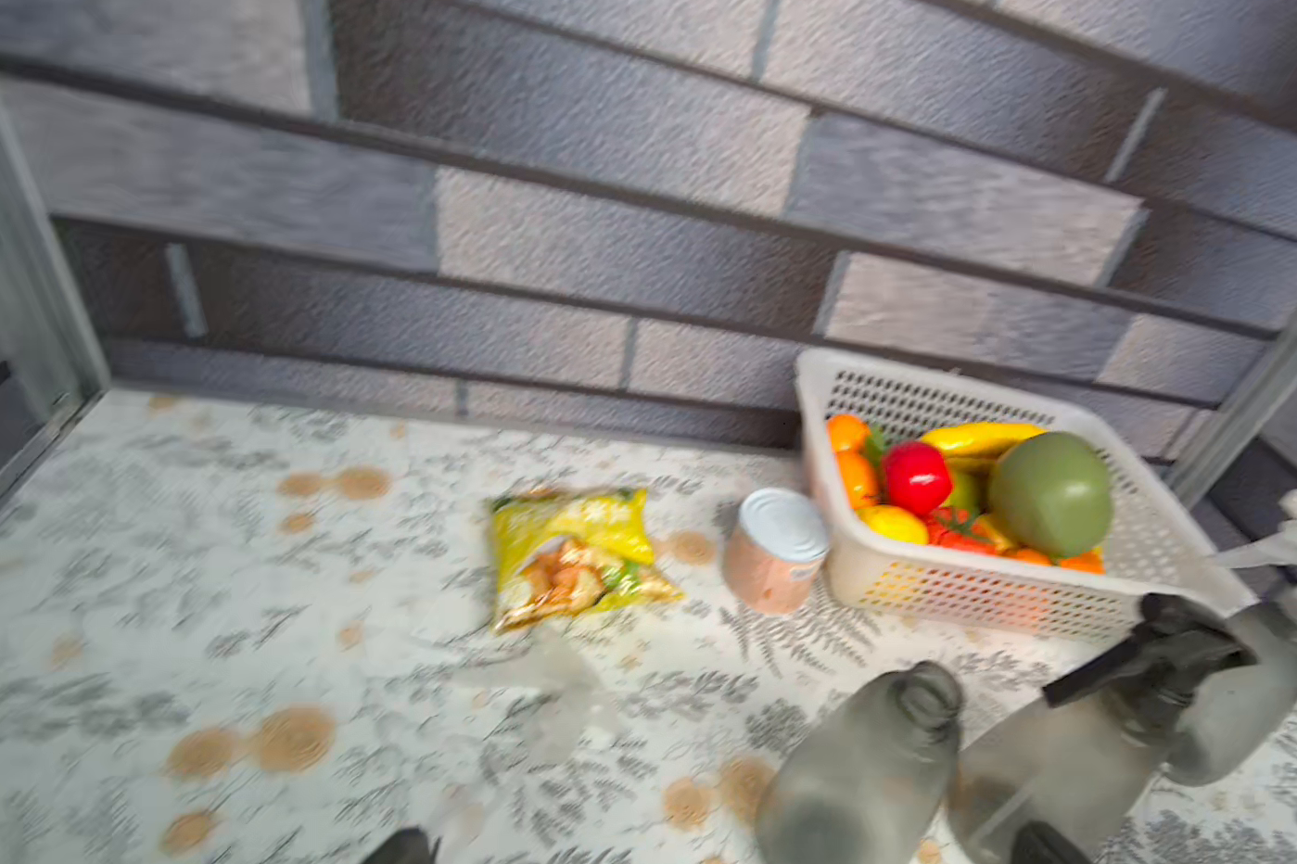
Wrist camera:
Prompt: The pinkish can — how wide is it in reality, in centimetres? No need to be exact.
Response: Around 7 centimeters across.

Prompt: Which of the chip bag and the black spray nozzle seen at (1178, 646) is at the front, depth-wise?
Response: It looks like the black spray nozzle is nearer.

